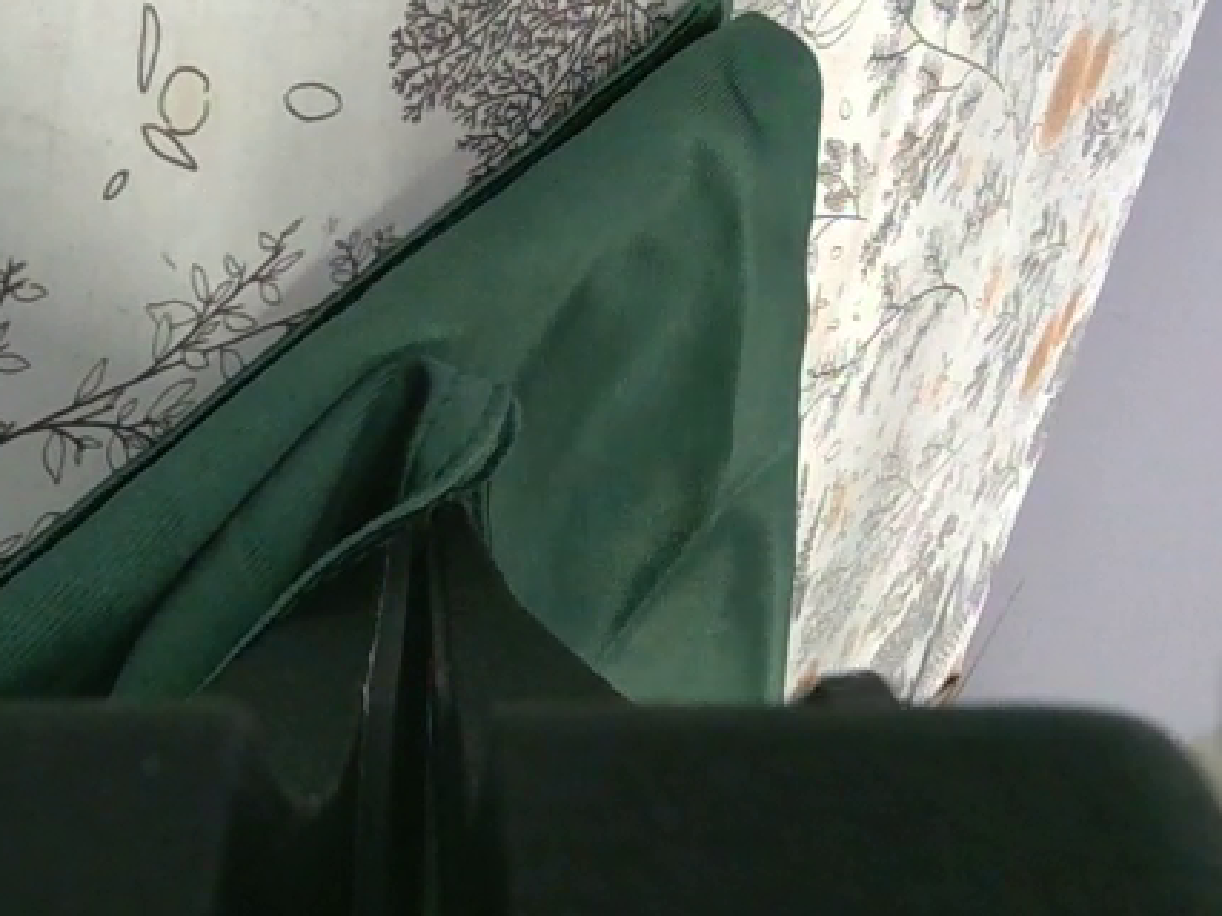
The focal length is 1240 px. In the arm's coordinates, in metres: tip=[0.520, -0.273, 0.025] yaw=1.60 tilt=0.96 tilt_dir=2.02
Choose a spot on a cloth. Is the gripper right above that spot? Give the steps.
Cloth: pixel (545, 373)
Going straight down, the gripper lands at: (371, 487)
Gap right in the image ~ 0.028 m
Gap up in the image ~ 0.005 m
Image right, in the arm's axes = (cos(yaw), sin(yaw)) = (cos(1.60), sin(1.60)) = (-0.029, 1.000)
Image up, in the arm's axes = (-sin(yaw), cos(yaw)) = (-1.000, -0.029)
Move = gap right * image right + gap up * image up = 0.028 * (-0.029, 1.000) + 0.005 * (-1.000, -0.029) = (-0.006, 0.028) m
Goal = tip + move = (0.520, -0.273) + (-0.006, 0.028) = (0.514, -0.245) m
Length of the move = sqrt((-0.006)**2 + 0.028**2) = 0.029 m
Lined up (within 0.02 m)? 0.029 >= 0.02, so no
